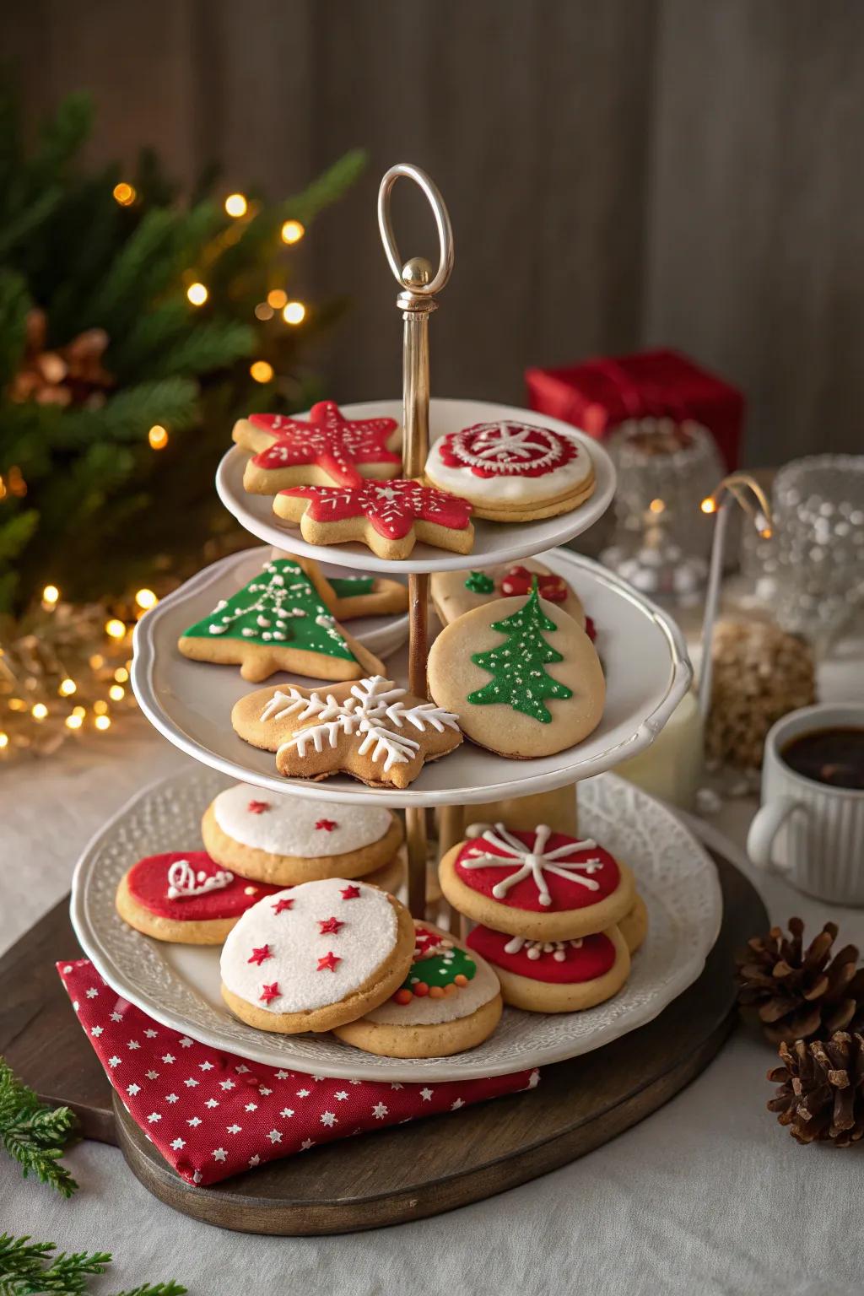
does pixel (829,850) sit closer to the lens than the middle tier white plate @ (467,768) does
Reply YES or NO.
NO
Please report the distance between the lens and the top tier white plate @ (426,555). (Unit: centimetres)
76.0cm
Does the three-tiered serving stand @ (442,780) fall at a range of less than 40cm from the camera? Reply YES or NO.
NO
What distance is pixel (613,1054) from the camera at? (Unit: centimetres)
82.4cm
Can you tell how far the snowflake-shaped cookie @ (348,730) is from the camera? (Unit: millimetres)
770mm
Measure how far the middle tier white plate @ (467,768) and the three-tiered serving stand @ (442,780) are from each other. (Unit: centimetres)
1.5cm
